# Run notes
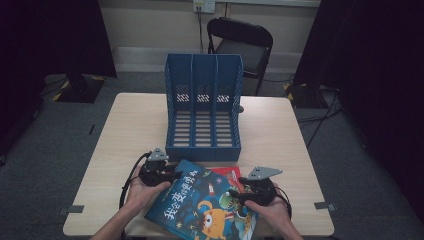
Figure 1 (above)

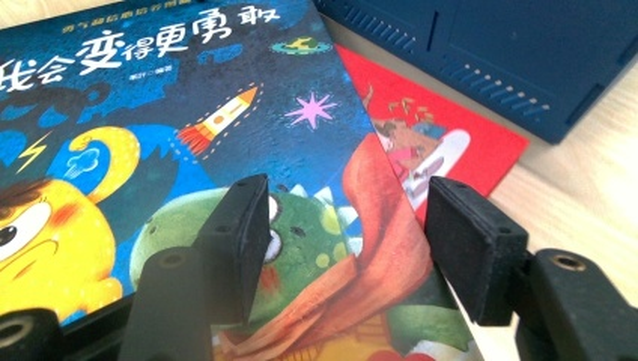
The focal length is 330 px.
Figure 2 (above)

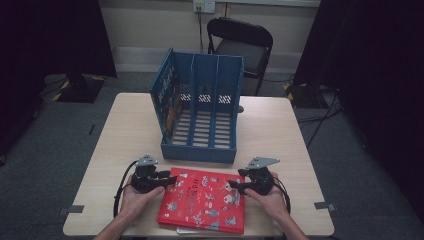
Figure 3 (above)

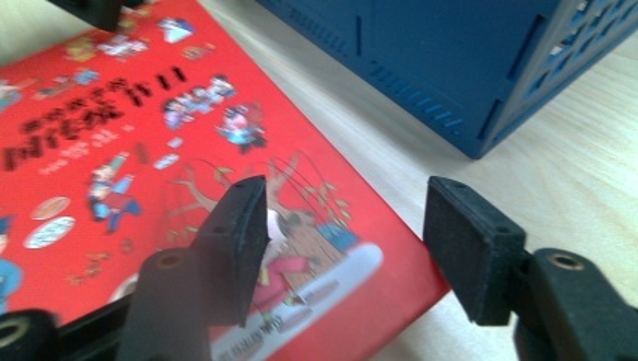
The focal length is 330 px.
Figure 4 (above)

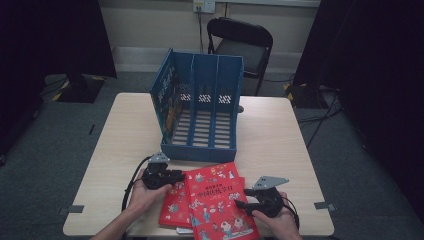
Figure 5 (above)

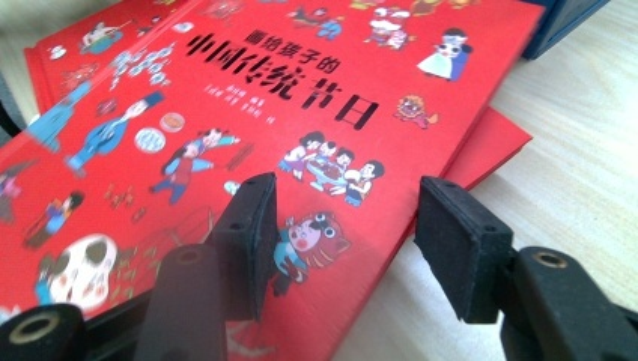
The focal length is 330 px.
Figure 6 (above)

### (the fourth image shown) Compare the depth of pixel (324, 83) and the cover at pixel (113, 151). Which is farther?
Pixel (324, 83) lies farther out.

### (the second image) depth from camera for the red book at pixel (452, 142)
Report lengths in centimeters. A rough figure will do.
About 13 centimeters.

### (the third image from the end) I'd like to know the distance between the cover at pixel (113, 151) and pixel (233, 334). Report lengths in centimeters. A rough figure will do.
They're about 10 centimeters apart.

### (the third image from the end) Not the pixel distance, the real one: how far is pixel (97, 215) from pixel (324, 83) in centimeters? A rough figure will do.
It's about 14 centimeters.

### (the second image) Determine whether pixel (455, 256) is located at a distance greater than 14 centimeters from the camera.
nope

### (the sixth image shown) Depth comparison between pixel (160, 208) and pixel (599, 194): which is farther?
My answer is pixel (599, 194).

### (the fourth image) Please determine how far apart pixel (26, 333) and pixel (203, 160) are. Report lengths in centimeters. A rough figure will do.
Close to 8 centimeters.

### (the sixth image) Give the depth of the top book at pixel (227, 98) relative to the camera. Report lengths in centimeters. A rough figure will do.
It's 14 centimeters away.

